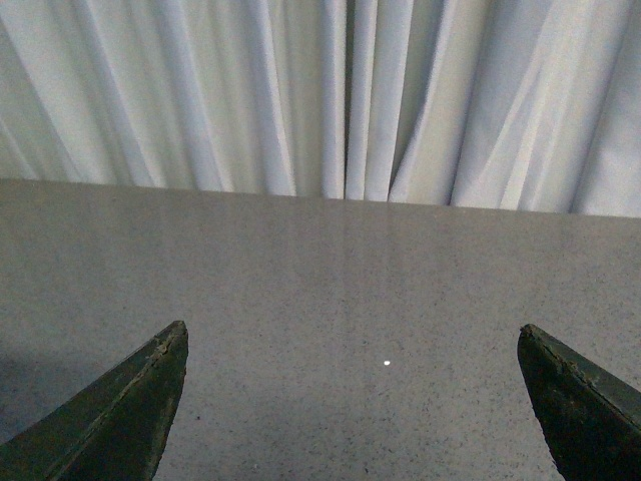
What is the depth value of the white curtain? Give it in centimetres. The white curtain sits about 51.5 cm away.
